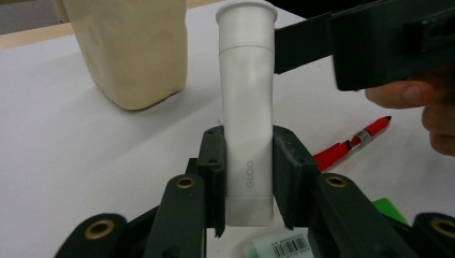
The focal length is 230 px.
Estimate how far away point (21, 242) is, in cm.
14.7
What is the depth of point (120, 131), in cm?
21.9
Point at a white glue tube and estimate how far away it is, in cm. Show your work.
Position in the image: (246, 108)
Endpoints: (223, 113), (272, 113)
Apparent span = 272 − 223 = 49 px
Physical span ≈ 1.7 cm
Distance = focal length × physical span / apparent span = 230 × 1.7 / 49 = 8.0 cm
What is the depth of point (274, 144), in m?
0.081
